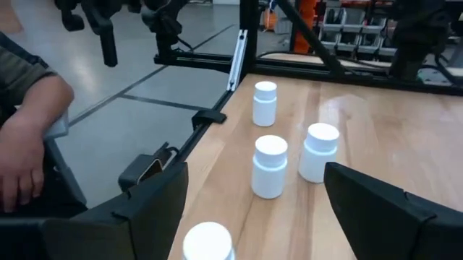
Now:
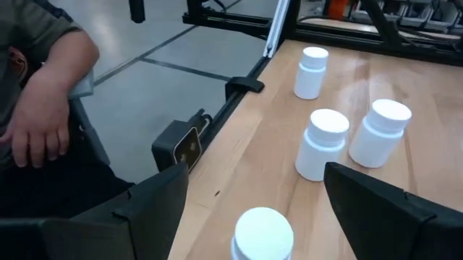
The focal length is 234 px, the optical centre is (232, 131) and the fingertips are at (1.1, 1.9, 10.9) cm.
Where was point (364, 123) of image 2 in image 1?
[305, 145]
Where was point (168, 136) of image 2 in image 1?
[133, 169]
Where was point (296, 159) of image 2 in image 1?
[252, 180]
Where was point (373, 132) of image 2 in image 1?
[312, 151]
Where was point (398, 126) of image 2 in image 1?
[331, 145]
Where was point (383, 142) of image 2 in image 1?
[321, 159]
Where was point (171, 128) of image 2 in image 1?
[136, 162]
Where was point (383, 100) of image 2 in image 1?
[317, 124]
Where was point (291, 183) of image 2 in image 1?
[248, 202]
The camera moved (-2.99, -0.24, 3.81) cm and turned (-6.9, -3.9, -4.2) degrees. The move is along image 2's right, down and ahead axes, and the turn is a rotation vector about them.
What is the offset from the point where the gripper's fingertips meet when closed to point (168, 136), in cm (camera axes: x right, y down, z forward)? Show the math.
Same point in image 1: (133, 169)
Lens distortion: small
With the camera's turn undone = (133, 169) rotated by (6.9, 3.9, 4.2) degrees = (151, 133)
Disparity in x = 151 - 168 = -17 px
Pixels from centre = 151 - 232 = -81 px
Depth = (focal length × move right - pixels from centre × move ahead) / disparity = (234 × (-2.99) - (-81) × 3.81) / (-17) = (-699.66 - (-308.61)) / (-17) = -391.05 / (-17) = 23.0 cm
Right of the camera = (x - centre x) × depth / focal length = (168 - 232) × 23.0 / 234 = -6.3 cm
Down from the camera = (y - centre y) × depth / focal length = (136 - 131) × 23.0 / 234 = 0.5 cm
Offset = (right, down, depth) - fingertips = (-6.3, 0.5, 23.0) - (1.1, 1.9, 10.9) = (-7.4, -1.4, 12.1) cm
Would closing now pinch that exact spot? no
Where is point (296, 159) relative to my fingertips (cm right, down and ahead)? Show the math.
Same point in image 1: (252, 180)
Lens distortion: small
With the camera's turn undone = (252, 180) rotated by (6.9, 3.9, 4.2) degrees = (265, 153)
Disparity in x = 265 - 296 = -31 px
Pixels from centre = 265 - 232 = 33 px
Depth = (focal length × move right - pixels from centre × move ahead) / disparity = (234 × (-2.99) - 33 × 3.81) / (-31) = (-699.66 - 125.73) / (-31) = -825.39 / (-31) = 26.6 cm
Right of the camera = (x - centre x) × depth / focal length = (296 - 232) × 26.6 / 234 = 7.3 cm
Down from the camera = (y - centre y) × depth / focal length = (159 - 131) × 26.6 / 234 = 3.2 cm
Offset = (right, down, depth) - fingertips = (7.3, 3.2, 26.6) - (1.1, 1.9, 10.9) = (6.2, 1.3, 15.7) cm
Would closing now pinch that exact spot? no
